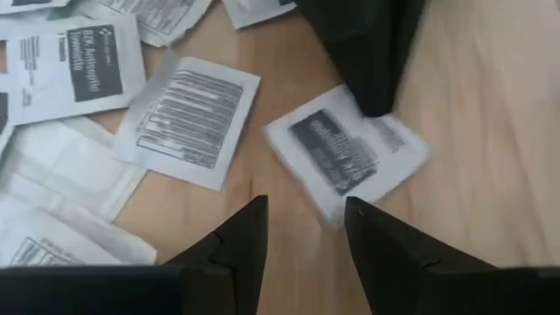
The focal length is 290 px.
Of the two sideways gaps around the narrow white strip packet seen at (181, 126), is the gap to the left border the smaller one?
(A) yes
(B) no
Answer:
(A)
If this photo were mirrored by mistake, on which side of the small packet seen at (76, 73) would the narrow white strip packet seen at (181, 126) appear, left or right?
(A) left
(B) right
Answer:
(A)
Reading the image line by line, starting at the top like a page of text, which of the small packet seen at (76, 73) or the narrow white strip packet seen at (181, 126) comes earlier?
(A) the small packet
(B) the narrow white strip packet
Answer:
(A)
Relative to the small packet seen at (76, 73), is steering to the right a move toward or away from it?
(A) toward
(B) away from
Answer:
(B)
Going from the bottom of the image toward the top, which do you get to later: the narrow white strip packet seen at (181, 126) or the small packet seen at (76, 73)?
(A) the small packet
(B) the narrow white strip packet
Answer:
(A)
